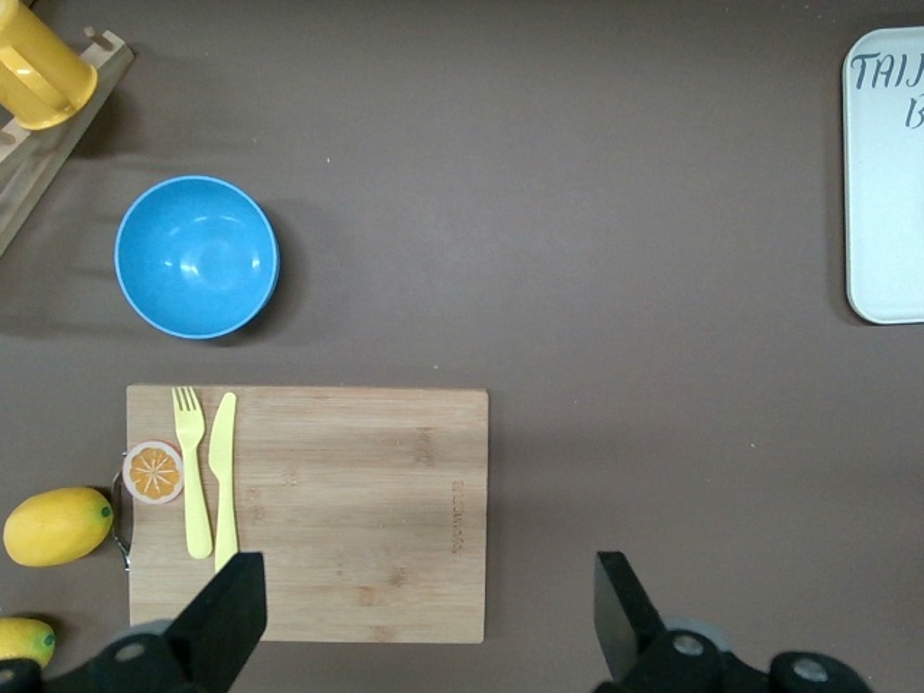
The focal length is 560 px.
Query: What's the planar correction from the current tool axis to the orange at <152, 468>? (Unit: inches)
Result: Aligning the claw with the orange at <152, 468> in the gripper frame takes 10.8 inches to the left and 2.8 inches down.
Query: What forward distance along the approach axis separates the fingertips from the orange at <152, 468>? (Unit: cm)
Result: Close to 33.1 centimetres.
